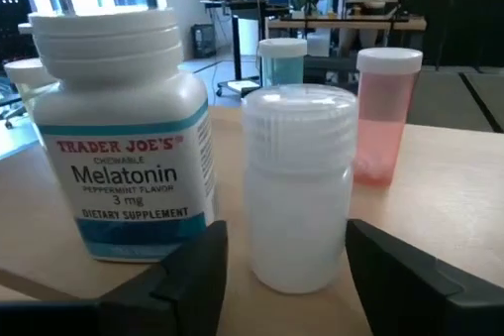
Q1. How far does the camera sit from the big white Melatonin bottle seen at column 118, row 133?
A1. Close to 9.0 centimeters.

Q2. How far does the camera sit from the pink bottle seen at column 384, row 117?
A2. Close to 14.7 centimeters.

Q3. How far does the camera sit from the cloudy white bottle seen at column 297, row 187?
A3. Close to 8.2 centimeters.

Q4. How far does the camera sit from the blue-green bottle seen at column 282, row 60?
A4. Close to 17.2 centimeters.

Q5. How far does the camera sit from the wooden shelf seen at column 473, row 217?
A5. Close to 13.9 centimeters.

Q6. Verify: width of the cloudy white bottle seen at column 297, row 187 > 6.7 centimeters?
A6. no

